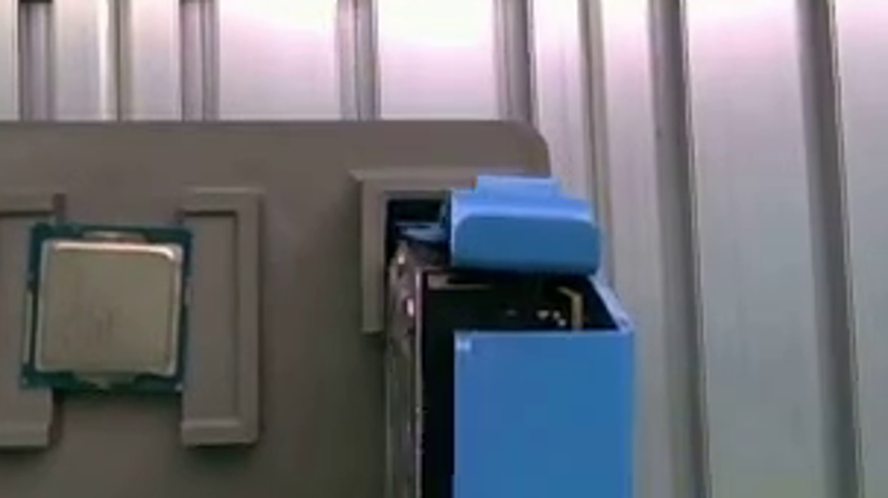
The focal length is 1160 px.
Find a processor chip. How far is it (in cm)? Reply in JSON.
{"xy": [109, 288], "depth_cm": 26.2}
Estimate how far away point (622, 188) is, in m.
0.293
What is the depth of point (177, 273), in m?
0.265
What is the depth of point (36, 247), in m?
0.264
